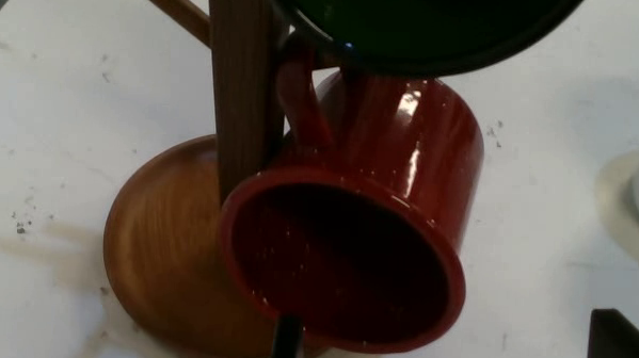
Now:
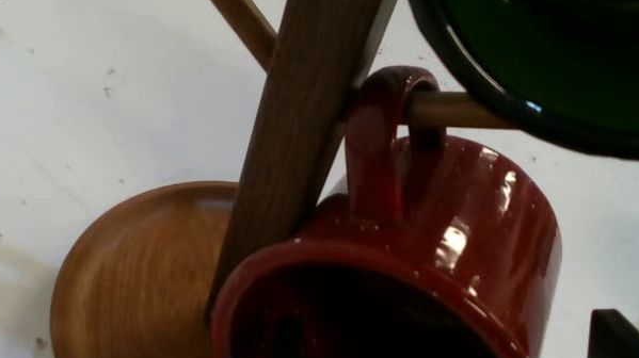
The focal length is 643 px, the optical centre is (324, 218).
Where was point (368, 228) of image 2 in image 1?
[310, 153]
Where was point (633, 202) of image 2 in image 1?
[589, 67]
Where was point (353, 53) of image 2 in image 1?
[266, 25]
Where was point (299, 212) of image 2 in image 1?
[265, 150]
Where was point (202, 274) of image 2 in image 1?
[215, 213]
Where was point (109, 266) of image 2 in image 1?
[141, 222]
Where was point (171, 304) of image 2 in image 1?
[196, 241]
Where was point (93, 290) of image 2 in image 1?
[133, 243]
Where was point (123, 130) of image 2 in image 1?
[126, 108]
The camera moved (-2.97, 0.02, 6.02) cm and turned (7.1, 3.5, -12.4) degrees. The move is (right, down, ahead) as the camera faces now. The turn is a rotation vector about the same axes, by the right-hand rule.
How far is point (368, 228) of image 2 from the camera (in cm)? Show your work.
Same point in image 1: (310, 153)
Lens distortion: small
Corrected for the turn = (310, 153) rotated by (-7.1, -3.5, 12.4) degrees = (277, 227)
Disparity in x = 277 - 368 = -91 px
Pixels from centre = 277 - 324 = -47 px
Depth = (focal length · move right - pixels from centre · move ahead) / disparity = (643 · (-2.97) - (-47) · 6.02) / (-91) = (-1909.71 - (-282.94)) / (-91) = -1626.77 / (-91) = 17.9 cm
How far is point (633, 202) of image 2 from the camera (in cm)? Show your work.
Same point in image 1: (589, 67)
Lens distortion: small
Corrected for the turn = (589, 67) rotated by (-7.1, -3.5, 12.4) degrees = (557, 205)
Disparity in x = 557 - 633 = -76 px
Pixels from centre = 557 - 324 = 233 px
Depth = (focal length · move right - pixels from centre · move ahead) / disparity = (643 · (-2.97) - 233 · 6.02) / (-76) = (-1909.71 - 1402.66) / (-76) = -3312.37 / (-76) = 43.6 cm
